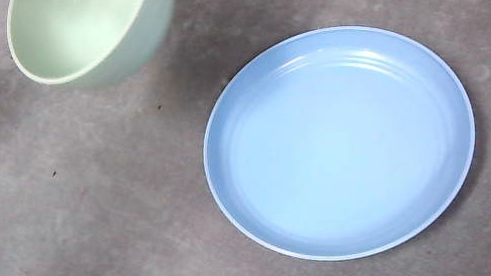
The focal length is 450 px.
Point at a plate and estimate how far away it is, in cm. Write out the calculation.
Location: (339, 144)
Endpoints: (204, 163), (474, 124)
Apparent span = √((474 - 204)² + (163 - 124)²) = 273 px
True span ≈ 20.0 cm
Depth = focal length · true span / apparent span = 450 · 20.0 / 273 = 33.0 cm
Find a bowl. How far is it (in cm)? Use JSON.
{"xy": [86, 23], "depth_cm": 36.0}
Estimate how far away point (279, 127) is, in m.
0.386
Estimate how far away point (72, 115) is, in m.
0.468
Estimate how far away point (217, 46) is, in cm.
44.8
